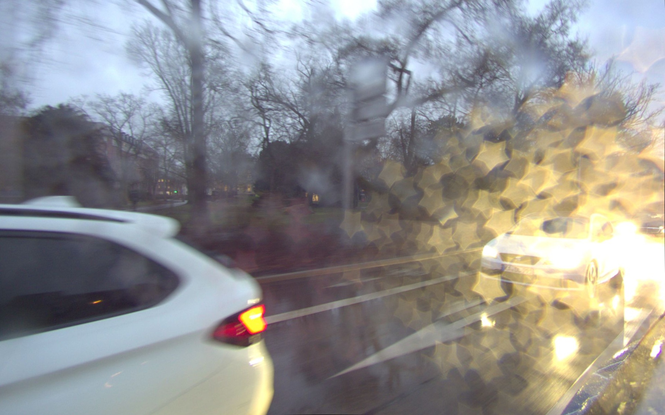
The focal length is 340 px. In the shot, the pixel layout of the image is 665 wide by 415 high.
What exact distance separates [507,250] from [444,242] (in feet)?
20.6

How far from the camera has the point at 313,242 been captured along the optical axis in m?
9.10

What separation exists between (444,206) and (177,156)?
22.6 m

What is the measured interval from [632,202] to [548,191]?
87.9 ft

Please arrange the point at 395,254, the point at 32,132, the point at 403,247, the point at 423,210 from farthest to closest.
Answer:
the point at 32,132 → the point at 423,210 → the point at 403,247 → the point at 395,254

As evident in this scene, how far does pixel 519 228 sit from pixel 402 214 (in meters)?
7.33

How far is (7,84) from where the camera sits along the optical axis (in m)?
5.06

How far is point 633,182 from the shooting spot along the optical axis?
4033 centimetres

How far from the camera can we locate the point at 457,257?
12819mm

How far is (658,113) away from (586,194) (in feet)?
52.5

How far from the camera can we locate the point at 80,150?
3413 cm

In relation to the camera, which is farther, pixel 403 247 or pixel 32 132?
pixel 32 132

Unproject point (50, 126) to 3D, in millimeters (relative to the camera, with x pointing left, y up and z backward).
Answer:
(27377, 7304, -33868)

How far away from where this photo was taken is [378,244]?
9.40 metres

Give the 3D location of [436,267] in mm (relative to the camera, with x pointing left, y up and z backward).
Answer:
(-3853, -2187, -12256)

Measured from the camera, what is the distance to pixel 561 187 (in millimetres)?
23753

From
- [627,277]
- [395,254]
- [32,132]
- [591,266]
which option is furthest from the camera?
[32,132]

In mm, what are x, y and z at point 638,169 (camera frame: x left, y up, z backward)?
(-36846, 3843, -40848)

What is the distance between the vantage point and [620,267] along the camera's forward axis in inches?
271

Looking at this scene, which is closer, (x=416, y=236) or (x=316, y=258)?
(x=316, y=258)

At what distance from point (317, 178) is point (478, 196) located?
1016 inches

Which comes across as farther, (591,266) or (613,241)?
(613,241)

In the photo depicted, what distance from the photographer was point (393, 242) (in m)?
9.71
